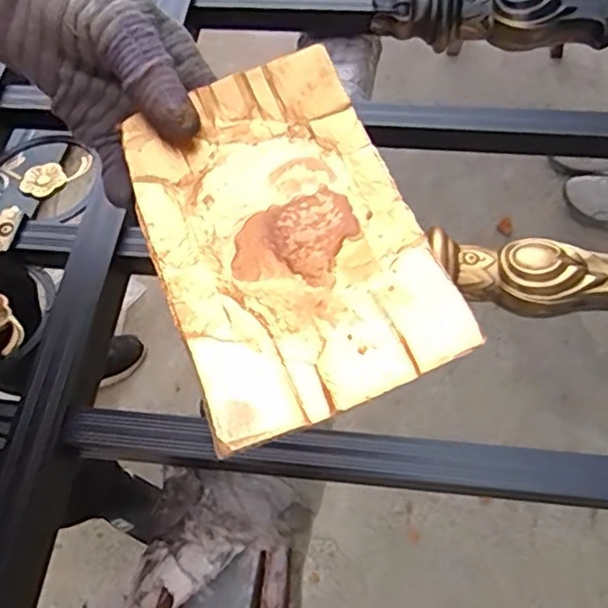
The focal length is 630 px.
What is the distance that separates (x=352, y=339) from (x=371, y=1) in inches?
16.00

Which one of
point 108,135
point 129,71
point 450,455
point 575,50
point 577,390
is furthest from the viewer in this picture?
point 575,50

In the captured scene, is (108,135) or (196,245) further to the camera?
(108,135)

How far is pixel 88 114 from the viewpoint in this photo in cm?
30.9

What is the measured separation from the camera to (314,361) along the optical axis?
0.256 m

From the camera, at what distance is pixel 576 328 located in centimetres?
104.5

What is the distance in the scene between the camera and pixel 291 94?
0.990 feet

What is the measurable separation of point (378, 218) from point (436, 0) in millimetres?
336

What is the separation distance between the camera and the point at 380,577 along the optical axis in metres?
1.026

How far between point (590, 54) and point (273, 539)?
1323 mm

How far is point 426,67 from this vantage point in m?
1.469

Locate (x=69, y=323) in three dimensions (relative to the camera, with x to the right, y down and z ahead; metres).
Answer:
(-0.157, 0.013, 0.423)

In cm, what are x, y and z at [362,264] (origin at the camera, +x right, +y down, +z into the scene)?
(2.5, -1.7, 27.1)

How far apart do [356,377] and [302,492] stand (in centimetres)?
17.5

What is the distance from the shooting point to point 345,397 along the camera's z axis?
0.244 meters

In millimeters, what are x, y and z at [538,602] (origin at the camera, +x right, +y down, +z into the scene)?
(369, 468, 988)

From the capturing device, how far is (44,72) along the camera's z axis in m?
0.296

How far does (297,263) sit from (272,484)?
6.83 inches

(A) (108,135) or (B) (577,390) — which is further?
(B) (577,390)

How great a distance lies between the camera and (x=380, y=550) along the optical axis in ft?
3.363

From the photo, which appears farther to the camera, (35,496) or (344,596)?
(344,596)

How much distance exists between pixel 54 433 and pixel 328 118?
25.7 centimetres

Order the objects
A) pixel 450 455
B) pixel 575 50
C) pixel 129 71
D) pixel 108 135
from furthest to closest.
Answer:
pixel 575 50, pixel 450 455, pixel 108 135, pixel 129 71
